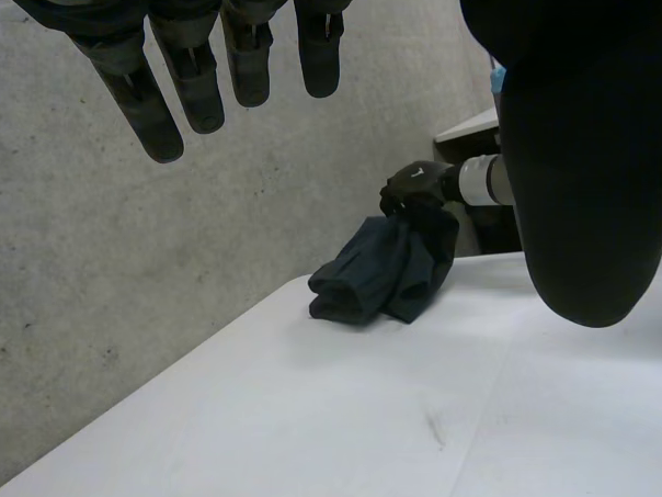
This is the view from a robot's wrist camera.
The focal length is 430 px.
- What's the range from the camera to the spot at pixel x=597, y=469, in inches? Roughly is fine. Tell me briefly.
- The spot at pixel x=597, y=469 sits 12 inches from the camera.
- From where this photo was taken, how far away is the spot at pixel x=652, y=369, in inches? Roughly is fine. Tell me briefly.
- The depth of the spot at pixel x=652, y=369 is 14 inches.
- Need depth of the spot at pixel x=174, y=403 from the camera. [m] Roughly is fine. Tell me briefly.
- The estimated depth of the spot at pixel x=174, y=403 from the camera is 0.59 meters.
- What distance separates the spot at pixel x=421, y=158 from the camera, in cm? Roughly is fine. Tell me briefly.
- The spot at pixel x=421, y=158 appears at a camera distance of 160 centimeters.
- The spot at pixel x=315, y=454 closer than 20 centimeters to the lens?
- No
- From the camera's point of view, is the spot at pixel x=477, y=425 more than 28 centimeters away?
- Yes
